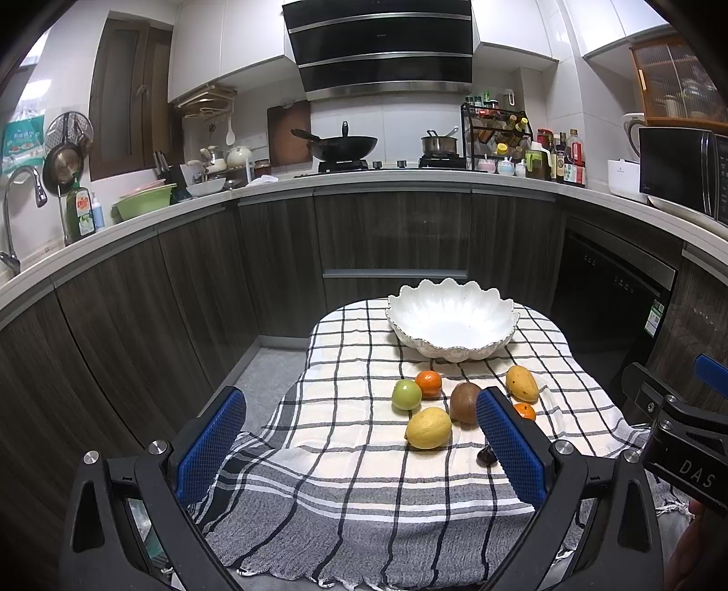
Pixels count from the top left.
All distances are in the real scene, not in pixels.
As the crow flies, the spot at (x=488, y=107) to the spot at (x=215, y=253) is 1485 mm.
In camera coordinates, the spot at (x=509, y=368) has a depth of 436 mm.
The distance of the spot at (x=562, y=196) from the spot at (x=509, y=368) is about 819 mm.
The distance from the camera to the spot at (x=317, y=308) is 1236 mm.
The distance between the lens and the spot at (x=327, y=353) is 565 mm.
